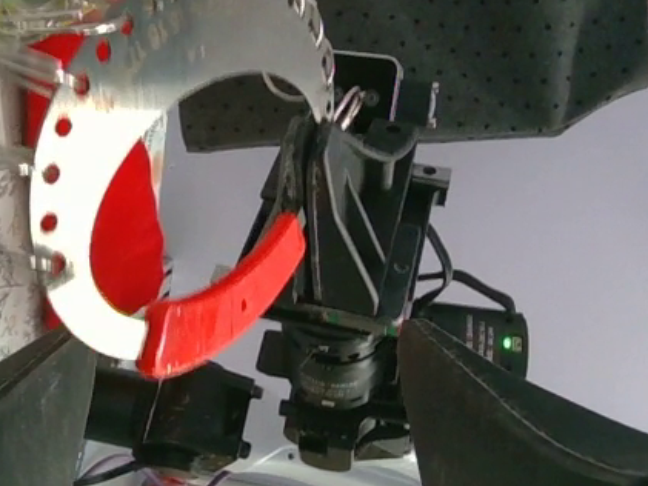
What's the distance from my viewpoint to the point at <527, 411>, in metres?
0.092
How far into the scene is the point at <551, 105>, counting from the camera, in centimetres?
54.7
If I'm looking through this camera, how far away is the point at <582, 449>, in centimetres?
7.5
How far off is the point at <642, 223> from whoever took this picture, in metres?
0.737
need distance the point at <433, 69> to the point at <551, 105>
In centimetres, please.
9.8
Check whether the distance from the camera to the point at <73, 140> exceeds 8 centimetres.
yes
